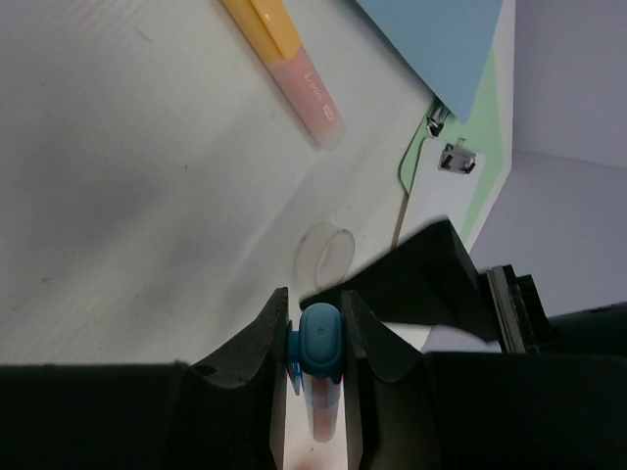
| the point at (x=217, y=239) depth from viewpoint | 8.5 inches |
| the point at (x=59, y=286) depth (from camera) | 6.2 inches |
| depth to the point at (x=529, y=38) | 21.3 inches |
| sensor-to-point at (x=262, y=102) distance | 8.2 inches |
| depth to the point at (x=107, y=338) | 7.1 inches |
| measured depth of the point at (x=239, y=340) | 3.7 inches |
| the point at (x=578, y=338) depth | 5.6 inches |
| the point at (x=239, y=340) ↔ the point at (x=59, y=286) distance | 4.3 inches |
